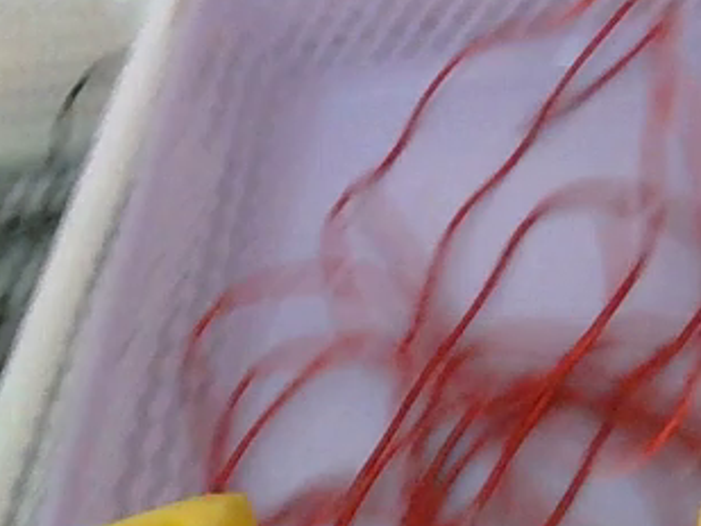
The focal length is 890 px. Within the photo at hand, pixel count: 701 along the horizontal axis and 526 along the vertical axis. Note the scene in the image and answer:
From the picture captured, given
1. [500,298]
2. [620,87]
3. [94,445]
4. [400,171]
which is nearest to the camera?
[94,445]

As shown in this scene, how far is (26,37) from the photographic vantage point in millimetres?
438

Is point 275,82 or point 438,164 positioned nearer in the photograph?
point 438,164

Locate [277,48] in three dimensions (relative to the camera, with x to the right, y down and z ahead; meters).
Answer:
(-0.034, -0.101, 0.420)

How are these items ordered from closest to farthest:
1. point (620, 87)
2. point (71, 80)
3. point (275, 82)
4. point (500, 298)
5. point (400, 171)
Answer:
point (500, 298) < point (620, 87) < point (400, 171) < point (275, 82) < point (71, 80)

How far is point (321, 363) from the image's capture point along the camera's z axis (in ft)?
1.19

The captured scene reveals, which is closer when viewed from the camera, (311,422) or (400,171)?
(311,422)

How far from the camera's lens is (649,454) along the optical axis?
0.29 m

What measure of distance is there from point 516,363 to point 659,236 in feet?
0.24

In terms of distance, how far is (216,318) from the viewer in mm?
371

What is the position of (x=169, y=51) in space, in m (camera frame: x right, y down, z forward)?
(-0.069, -0.082, 0.349)

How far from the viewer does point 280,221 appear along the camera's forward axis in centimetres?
40.7

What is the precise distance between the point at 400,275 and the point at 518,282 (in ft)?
0.17

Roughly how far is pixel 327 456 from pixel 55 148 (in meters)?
0.24

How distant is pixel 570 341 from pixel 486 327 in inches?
1.33

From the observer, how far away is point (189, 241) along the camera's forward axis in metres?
0.36

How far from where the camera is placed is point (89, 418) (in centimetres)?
30.2

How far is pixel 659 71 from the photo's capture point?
1.197ft

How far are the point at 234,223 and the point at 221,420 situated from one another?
8.2cm

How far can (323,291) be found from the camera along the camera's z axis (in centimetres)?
38.0

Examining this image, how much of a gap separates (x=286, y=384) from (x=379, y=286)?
0.05m

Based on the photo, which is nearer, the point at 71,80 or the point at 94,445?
the point at 94,445

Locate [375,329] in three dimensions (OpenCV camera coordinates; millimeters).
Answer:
(11, 27, 362)
